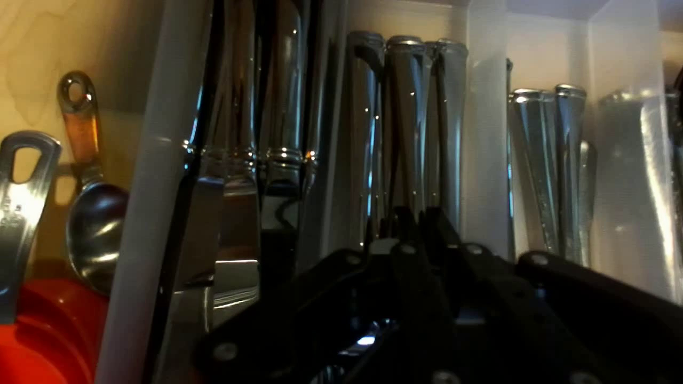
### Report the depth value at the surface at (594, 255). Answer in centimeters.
I'd say 19.2 cm.

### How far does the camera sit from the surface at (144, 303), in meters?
Around 0.151 m.

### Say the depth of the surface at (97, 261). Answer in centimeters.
Approximately 17.3 cm.

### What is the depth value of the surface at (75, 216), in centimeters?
Depth: 17.6 cm.

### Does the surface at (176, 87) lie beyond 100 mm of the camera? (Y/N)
Y

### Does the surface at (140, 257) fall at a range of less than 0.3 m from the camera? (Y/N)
Y

